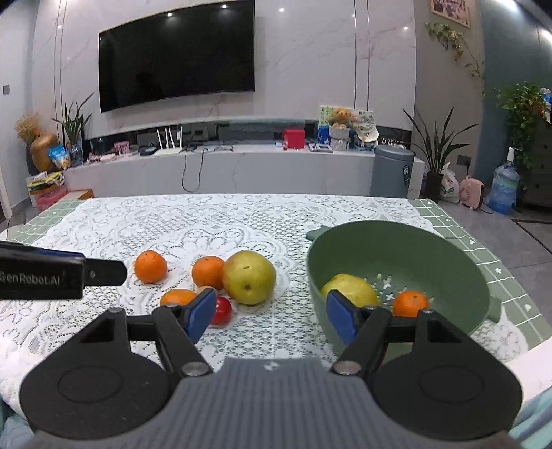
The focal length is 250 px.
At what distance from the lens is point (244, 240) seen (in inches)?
17.05

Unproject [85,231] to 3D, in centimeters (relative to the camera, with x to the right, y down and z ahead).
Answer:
(-40.9, -0.1, 46.0)

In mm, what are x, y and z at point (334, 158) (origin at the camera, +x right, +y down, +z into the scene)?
(401, -471, 1570)

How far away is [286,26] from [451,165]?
1.743 metres

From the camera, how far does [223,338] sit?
255 mm

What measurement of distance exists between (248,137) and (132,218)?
1.469 metres

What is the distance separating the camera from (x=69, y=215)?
0.545m

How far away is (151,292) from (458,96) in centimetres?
239.7

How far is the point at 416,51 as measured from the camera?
1.381 meters

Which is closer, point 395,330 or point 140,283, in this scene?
point 395,330

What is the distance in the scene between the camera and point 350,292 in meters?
0.227

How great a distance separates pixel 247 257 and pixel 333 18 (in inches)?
75.28

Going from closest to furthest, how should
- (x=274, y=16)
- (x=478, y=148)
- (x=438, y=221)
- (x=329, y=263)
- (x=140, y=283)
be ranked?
(x=329, y=263) < (x=140, y=283) < (x=438, y=221) < (x=274, y=16) < (x=478, y=148)

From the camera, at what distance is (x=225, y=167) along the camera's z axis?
1.616 m

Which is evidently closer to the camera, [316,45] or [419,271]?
[419,271]

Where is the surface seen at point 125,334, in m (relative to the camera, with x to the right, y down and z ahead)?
(-0.046, 0.032, 0.068)

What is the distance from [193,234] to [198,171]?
1290 mm

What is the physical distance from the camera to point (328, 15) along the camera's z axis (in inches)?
51.71

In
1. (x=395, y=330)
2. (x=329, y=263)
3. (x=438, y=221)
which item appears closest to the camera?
(x=395, y=330)

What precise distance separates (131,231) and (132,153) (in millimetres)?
1635

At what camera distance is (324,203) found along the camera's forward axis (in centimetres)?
57.2

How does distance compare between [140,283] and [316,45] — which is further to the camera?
[316,45]

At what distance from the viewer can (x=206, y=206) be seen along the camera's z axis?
0.564m
